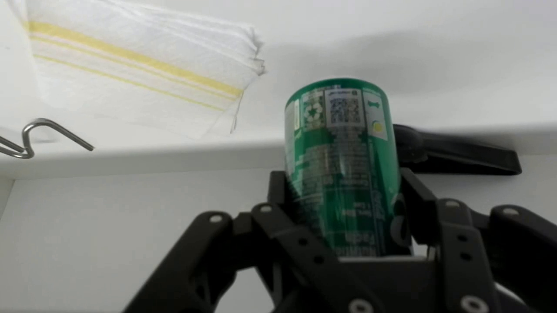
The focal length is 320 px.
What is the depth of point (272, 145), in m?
0.37
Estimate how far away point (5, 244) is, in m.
0.48
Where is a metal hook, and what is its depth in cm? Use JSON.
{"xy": [48, 124], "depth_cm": 32.3}
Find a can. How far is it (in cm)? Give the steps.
Position in the image: (343, 131)
Endpoints: (285, 168), (398, 166)
Apparent span = √((398 − 285)² + (168 − 166)²) = 113 px
True span ≈ 5.2 cm
Depth = focal length × true span ÷ apparent span = 320 × 5.2 ÷ 113 = 14.7 cm
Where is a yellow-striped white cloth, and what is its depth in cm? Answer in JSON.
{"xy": [139, 74], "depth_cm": 24.9}
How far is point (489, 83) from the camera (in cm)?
25.6
